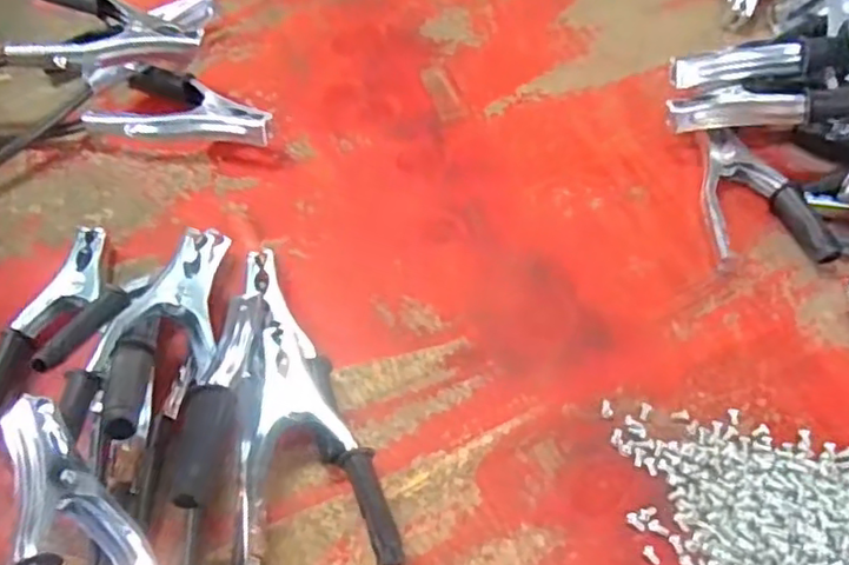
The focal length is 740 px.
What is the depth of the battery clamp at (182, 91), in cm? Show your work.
Edge pixels: (83, 112), (272, 123)
Actual span: about 14.2 cm
Apparent span = sqrt((272 - 83)^2 + (123 - 112)^2) = 189 px
Depth = focal length * actual span / apparent span = 740 * 14.2 / 189 = 55.6 cm
